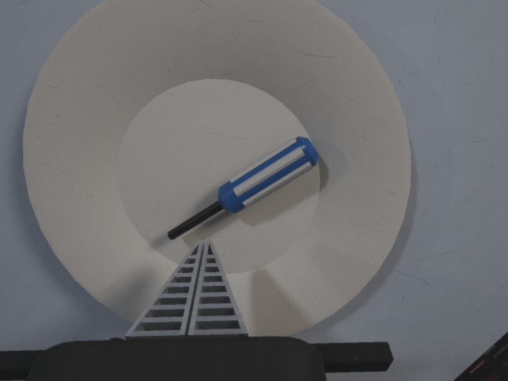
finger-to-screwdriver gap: 36 millimetres
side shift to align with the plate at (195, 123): left: 6 millimetres
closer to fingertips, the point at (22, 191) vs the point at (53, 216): the point at (53, 216)
